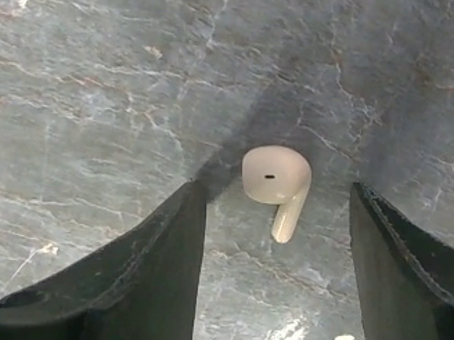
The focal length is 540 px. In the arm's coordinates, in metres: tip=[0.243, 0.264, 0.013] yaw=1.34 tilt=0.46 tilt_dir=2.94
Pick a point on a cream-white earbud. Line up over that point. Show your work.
Cream-white earbud: at (276, 169)
Going straight down, the gripper lands at: (276, 196)
Offset right in the image: about 0.000 m
Offset up in the image: about 0.010 m
Image right, in the arm's axes = (cos(yaw), sin(yaw)) = (cos(1.34), sin(1.34)) = (0.229, 0.973)
Image up, in the arm's axes = (-sin(yaw), cos(yaw)) = (-0.973, 0.229)
Move = offset right * image right + offset up * image up = 0.000 * (0.229, 0.973) + 0.010 * (-0.973, 0.229) = (-0.010, 0.002) m
Goal = tip + move = (0.243, 0.264) + (-0.010, 0.002) = (0.233, 0.266) m
Distance to move = sqrt((-0.010)^2 + 0.002^2) = 0.010 m
Lined up to begin with (within 0.02 m)? 0.010 < 0.02, so yes
